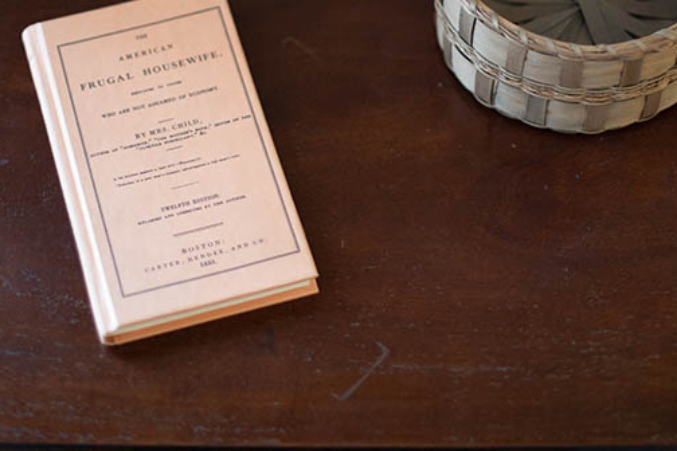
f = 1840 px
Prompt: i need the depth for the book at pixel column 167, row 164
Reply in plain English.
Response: I'd say 92.4 cm.

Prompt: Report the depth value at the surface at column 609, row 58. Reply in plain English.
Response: About 87.9 cm.

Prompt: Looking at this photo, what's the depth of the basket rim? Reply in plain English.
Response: It's 87.8 cm away.

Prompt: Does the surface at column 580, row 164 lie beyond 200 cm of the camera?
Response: no

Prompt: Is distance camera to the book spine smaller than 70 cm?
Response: no

